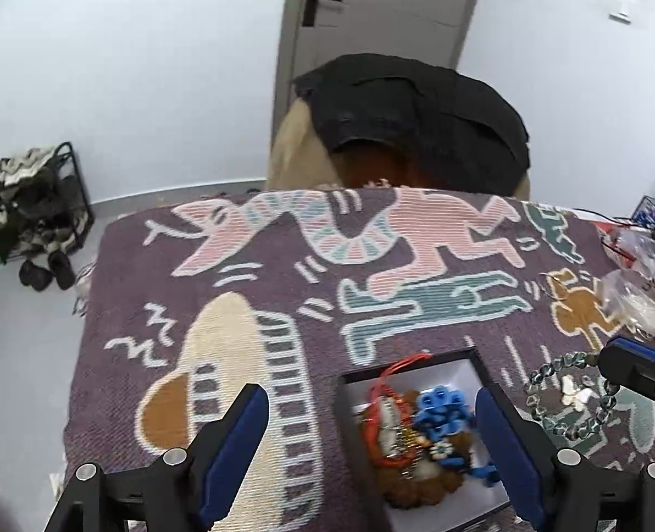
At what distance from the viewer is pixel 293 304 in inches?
12.37

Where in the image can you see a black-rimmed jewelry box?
(464, 517)

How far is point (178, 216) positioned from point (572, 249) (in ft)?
1.869

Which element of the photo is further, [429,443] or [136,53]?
[136,53]

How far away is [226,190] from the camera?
1.703m

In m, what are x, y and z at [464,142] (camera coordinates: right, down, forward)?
(0.251, -0.239, 0.573)

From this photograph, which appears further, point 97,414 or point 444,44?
point 444,44

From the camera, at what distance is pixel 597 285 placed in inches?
14.83

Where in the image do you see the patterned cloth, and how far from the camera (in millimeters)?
(257, 255), 357 millimeters

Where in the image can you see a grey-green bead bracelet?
(560, 399)

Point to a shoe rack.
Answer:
(32,206)

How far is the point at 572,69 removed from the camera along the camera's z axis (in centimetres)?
80.5

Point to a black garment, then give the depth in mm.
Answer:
(417, 123), 580 mm

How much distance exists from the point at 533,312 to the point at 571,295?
0.094m

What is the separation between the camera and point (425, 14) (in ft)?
4.048

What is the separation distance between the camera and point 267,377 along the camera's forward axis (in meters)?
0.256

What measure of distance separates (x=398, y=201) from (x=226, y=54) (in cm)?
129.9

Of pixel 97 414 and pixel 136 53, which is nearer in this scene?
pixel 97 414

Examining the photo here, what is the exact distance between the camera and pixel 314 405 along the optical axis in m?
0.243

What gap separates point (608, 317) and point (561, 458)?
428 millimetres

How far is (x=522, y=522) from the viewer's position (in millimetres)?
170

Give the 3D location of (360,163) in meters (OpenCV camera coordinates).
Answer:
(0.057, -0.187, 0.595)
